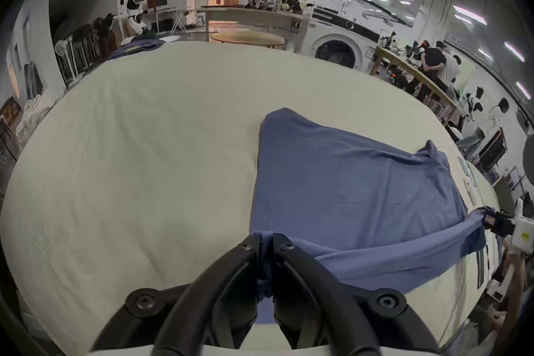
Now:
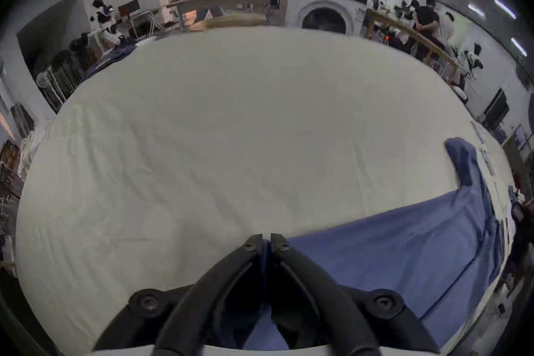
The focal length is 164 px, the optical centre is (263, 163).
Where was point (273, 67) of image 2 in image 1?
[285, 88]
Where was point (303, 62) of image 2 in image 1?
[310, 88]
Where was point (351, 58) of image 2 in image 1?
[352, 90]
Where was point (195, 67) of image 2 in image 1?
[220, 74]
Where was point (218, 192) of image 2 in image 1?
[232, 172]
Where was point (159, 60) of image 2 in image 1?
[187, 61]
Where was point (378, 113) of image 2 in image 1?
[366, 137]
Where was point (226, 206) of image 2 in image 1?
[237, 183]
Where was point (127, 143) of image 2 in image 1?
[155, 122]
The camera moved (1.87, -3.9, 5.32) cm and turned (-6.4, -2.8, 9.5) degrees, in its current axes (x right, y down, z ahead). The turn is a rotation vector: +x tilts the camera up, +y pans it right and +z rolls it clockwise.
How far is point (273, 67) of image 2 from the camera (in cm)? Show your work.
Same point in image 1: (285, 88)
Lens distortion: too large to triangulate
Depth ~ 31.9 cm
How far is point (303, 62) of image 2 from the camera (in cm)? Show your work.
Same point in image 1: (310, 88)
Lens distortion: too large to triangulate
Depth ~ 34.1 cm
